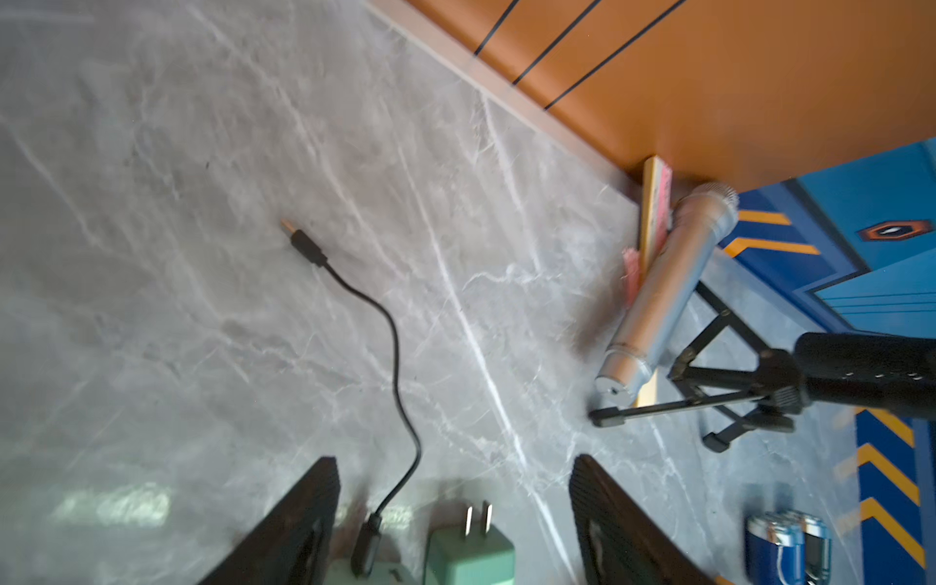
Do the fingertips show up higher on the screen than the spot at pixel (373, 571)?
yes
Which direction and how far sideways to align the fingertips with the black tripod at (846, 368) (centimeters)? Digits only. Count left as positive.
-32
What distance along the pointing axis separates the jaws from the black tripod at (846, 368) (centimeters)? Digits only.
15
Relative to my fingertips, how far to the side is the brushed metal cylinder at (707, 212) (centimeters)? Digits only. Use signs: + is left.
-21
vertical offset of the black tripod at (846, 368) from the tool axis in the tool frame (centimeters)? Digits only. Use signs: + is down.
9
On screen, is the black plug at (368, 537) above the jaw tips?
no
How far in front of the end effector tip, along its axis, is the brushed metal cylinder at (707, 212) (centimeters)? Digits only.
22
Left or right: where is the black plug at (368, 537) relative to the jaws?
left
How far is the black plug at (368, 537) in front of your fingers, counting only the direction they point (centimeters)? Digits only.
2
